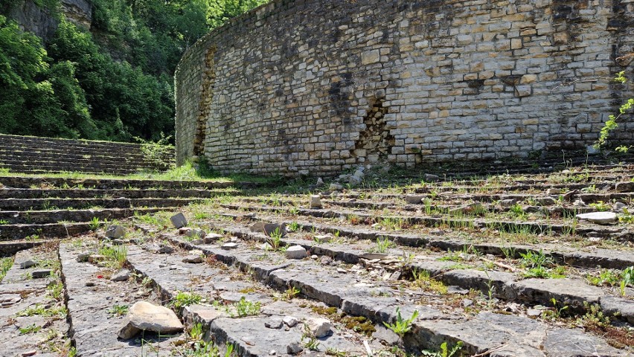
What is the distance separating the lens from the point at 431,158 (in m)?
8.09

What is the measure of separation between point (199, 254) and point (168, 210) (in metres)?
3.95

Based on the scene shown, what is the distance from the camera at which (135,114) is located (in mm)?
24688

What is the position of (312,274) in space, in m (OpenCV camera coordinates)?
(-0.03, 0.60, 2.53)

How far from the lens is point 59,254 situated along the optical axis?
13.4 feet

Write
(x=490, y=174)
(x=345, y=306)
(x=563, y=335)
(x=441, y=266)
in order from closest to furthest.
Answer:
1. (x=563, y=335)
2. (x=345, y=306)
3. (x=441, y=266)
4. (x=490, y=174)

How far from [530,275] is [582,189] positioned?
2928 millimetres

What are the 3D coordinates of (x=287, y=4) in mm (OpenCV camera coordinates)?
(-715, -4225, 9812)

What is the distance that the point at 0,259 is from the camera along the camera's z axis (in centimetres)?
461

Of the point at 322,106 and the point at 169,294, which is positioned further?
the point at 322,106

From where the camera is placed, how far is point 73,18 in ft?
82.4

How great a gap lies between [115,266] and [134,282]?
0.68 metres

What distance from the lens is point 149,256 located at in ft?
11.6

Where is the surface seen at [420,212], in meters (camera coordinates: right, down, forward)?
(1.17, 0.38, 4.57)

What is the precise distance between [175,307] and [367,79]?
7.37 metres

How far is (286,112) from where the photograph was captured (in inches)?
388

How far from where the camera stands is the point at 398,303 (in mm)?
1876

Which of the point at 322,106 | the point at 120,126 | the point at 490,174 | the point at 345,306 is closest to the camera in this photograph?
the point at 345,306

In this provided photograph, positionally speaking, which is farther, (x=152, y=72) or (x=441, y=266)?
(x=152, y=72)

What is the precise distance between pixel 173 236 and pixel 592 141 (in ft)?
23.2

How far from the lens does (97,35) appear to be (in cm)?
2717

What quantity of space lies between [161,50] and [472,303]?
33496mm

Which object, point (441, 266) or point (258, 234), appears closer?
point (441, 266)
